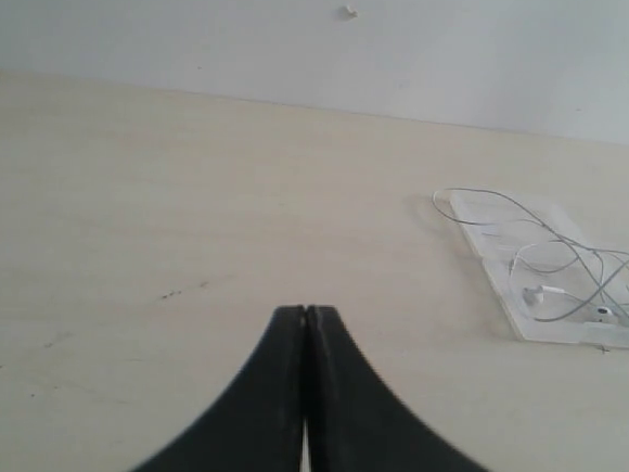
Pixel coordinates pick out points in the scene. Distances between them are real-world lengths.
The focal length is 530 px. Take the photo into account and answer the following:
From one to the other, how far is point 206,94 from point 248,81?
5.5 cm

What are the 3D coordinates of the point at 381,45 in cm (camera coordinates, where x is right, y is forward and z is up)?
(8.0, 63.3, 23.0)

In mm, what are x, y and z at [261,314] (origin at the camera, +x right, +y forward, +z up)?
(-36, 373, -54)

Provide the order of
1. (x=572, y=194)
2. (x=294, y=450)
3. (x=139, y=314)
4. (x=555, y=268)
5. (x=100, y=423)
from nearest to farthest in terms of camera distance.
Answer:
1. (x=294, y=450)
2. (x=100, y=423)
3. (x=139, y=314)
4. (x=555, y=268)
5. (x=572, y=194)

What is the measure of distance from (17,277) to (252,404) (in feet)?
1.113

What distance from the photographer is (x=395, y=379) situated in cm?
35.0

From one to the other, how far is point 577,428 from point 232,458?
13.54 inches

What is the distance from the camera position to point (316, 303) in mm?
391

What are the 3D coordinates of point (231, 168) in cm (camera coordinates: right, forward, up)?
(-8.2, 51.9, 6.6)

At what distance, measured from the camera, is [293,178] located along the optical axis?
0.525m

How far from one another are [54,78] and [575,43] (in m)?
0.626

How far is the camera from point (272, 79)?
64.7 cm

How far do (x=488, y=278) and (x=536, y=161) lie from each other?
277mm

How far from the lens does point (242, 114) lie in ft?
2.042

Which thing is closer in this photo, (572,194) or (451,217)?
(451,217)

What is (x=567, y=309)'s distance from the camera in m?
0.435

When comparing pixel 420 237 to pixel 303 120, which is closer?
pixel 420 237

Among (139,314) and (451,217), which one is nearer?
(139,314)

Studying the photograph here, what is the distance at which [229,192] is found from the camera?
0.486m

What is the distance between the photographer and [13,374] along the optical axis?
303 mm

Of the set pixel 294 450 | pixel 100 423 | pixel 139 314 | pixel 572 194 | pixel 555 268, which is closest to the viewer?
pixel 294 450

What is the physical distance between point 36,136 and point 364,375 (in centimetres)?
51.1

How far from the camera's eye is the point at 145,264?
1.285 ft
